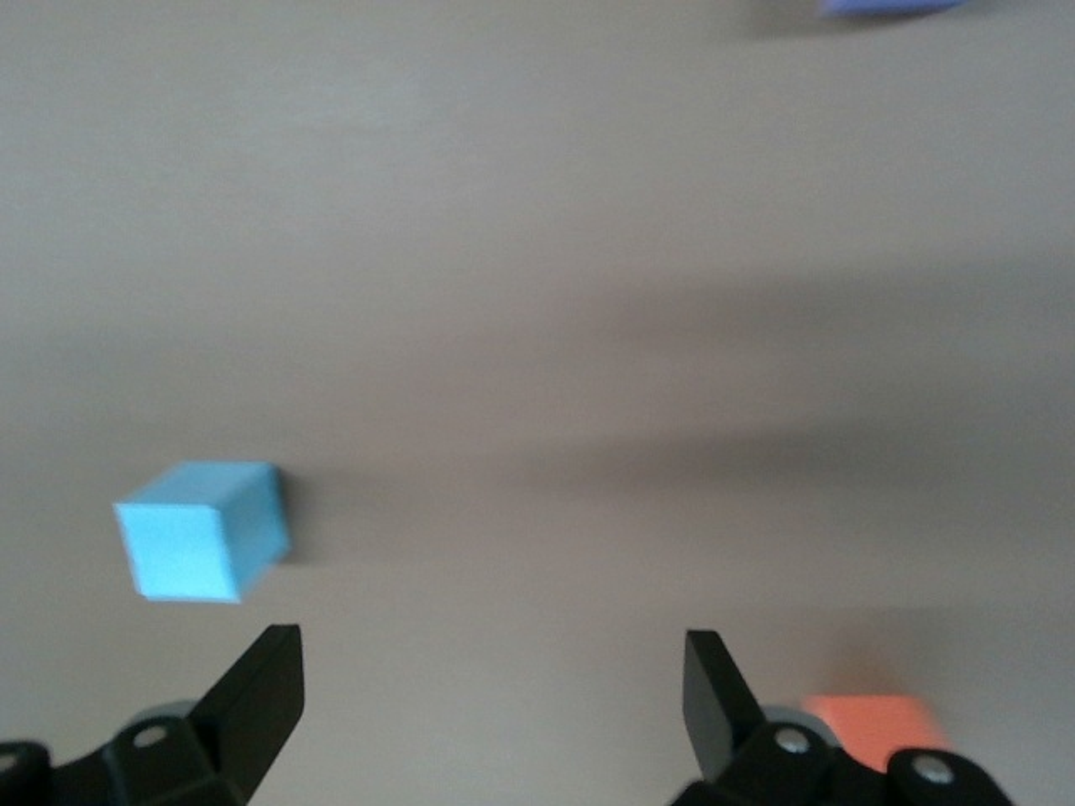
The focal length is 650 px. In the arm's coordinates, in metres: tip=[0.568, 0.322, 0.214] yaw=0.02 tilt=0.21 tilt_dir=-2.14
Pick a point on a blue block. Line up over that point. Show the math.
Blue block: at (204, 528)
Going straight down, the gripper lands at: (563, 401)
Offset right in the picture ≈ -0.192 m
Offset up in the picture ≈ -0.058 m
Picture right, in the arm's axes = (cos(yaw), sin(yaw)) = (cos(0.02), sin(0.02)) = (1.000, 0.020)
Picture up, in the arm's axes = (-sin(yaw), cos(yaw)) = (-0.020, 1.000)
Move = offset right * picture right + offset up * picture up = -0.192 * (1.000, 0.020) + (-0.058) * (-0.020, 1.000) = (-0.191, -0.062) m
Goal = tip + move = (0.568, 0.322) + (-0.191, -0.062) = (0.377, 0.260) m
Length of the move = sqrt((-0.191)^2 + (-0.062)^2) = 0.201 m
Lined up to begin with (within 0.02 m)? 0.201 >= 0.02, so no
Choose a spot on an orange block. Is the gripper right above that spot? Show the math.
Orange block: at (875, 726)
Going straight down, the gripper lands at: (563, 401)
Offset right in the picture ≈ 0.191 m
Offset up in the picture ≈ -0.198 m
Picture right, in the arm's axes = (cos(yaw), sin(yaw)) = (cos(0.02), sin(0.02)) = (1.000, 0.020)
Picture up, in the arm's axes = (-sin(yaw), cos(yaw)) = (-0.020, 1.000)
Move = offset right * picture right + offset up * picture up = 0.191 * (1.000, 0.020) + (-0.198) * (-0.020, 1.000) = (0.195, -0.194) m
Goal = tip + move = (0.568, 0.322) + (0.195, -0.194) = (0.763, 0.128) m
Length of the move = sqrt(0.195^2 + (-0.194)^2) = 0.275 m
Lined up (within 0.02 m)? 0.275 >= 0.02, so no
